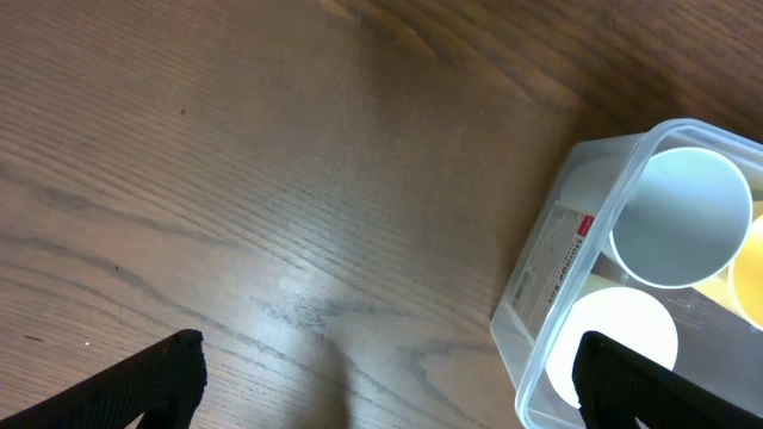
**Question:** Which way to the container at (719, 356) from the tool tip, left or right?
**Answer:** Confirmed: right.

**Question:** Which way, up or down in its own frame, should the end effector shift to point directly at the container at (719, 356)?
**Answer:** You'd move down.

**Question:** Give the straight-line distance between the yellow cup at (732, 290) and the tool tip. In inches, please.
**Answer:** Around 9 inches, I'd say.

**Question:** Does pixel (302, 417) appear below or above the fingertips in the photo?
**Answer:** In the photo, pixel (302, 417) is below the fingertips.

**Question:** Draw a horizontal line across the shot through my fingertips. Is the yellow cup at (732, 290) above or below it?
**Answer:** In the shot, the yellow cup at (732, 290) is above the fingertips.

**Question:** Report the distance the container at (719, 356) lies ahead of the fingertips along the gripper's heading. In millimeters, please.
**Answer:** Roughly 163 millimeters.

